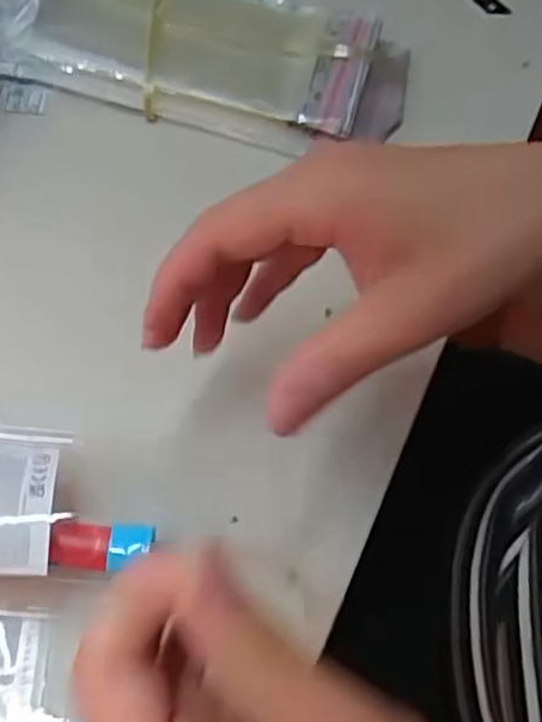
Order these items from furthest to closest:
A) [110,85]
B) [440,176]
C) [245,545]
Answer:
1. [110,85]
2. [245,545]
3. [440,176]

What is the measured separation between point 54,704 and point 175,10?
1.307 ft

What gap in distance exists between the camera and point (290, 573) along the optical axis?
0.322m

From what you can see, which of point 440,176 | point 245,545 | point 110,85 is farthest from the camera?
point 110,85

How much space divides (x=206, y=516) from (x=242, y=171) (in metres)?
0.228

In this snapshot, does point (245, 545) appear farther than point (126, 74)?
No

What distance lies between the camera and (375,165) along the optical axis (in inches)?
9.16

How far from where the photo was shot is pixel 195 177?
458 millimetres

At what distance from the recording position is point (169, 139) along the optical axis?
442 mm

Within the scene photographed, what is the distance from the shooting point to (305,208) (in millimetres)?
232

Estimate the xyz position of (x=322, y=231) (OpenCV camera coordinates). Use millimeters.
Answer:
(16, -41, 236)

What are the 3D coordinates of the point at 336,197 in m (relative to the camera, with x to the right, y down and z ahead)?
(0.020, -0.051, 0.232)

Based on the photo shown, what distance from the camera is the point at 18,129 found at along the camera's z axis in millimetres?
424

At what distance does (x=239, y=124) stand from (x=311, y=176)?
21.9 cm

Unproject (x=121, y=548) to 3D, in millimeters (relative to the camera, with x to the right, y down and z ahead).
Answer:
(-61, 75, 283)

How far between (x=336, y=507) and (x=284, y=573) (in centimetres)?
3.8

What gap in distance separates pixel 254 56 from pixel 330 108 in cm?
6.6

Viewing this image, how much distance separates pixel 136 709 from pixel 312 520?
6.76 inches

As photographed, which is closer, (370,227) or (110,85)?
(370,227)

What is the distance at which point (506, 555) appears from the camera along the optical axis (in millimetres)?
392

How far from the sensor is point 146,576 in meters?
0.184

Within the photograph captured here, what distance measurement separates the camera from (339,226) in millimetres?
233
